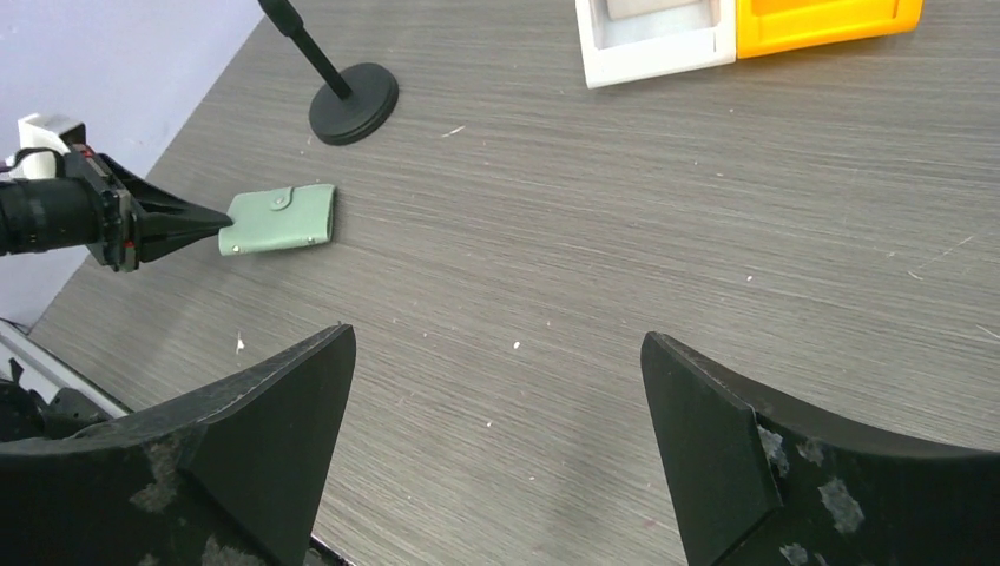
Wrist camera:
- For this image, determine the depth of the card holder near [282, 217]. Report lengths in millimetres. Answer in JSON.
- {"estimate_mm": 498}
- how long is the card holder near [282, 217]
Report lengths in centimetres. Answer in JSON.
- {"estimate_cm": 10.3}
